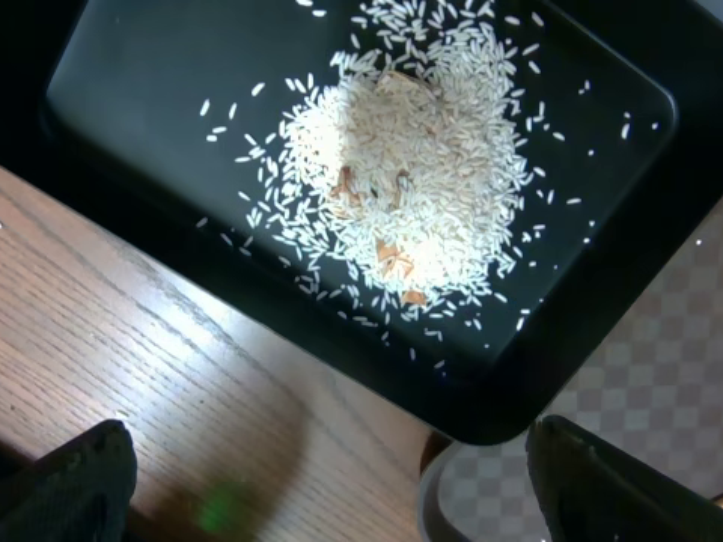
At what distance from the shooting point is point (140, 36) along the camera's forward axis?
206 mm

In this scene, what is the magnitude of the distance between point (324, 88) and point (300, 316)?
10.3 cm

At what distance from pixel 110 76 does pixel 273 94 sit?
7.3cm

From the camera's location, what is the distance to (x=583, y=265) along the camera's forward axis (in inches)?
9.35

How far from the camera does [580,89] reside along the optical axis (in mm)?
221

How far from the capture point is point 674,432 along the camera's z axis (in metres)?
0.265

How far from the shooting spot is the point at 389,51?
212mm

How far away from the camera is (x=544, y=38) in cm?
21.5

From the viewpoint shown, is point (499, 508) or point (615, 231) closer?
point (615, 231)

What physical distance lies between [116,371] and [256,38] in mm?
177

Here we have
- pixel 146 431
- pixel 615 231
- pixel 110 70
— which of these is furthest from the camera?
pixel 146 431

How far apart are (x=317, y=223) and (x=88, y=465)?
6.35 inches

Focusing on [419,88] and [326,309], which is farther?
[326,309]

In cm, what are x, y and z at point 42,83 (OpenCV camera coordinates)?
(-14.1, -8.3, 20.6)

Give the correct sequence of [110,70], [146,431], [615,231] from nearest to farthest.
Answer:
[110,70], [615,231], [146,431]

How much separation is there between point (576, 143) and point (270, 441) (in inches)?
8.29

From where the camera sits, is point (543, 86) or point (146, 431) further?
point (146, 431)

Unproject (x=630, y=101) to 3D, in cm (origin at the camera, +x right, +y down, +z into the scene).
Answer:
(11.8, -7.5, 22.3)

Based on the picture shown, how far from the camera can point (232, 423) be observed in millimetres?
255

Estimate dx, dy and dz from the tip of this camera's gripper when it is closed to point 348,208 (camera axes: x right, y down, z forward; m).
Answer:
(0.001, -0.062, 0.130)

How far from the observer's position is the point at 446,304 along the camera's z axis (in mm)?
242

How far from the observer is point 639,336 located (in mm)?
251

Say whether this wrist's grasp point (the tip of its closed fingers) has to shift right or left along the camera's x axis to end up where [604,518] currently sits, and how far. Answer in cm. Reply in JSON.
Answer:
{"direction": "right", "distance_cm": 4.4}

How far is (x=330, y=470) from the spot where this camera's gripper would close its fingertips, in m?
0.186

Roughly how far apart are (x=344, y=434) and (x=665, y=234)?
17.6 centimetres

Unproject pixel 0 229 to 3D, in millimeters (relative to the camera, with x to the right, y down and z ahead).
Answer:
(-175, -20, 224)

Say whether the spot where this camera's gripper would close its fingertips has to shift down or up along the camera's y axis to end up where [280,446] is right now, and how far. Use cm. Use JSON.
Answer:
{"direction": "down", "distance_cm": 6.0}
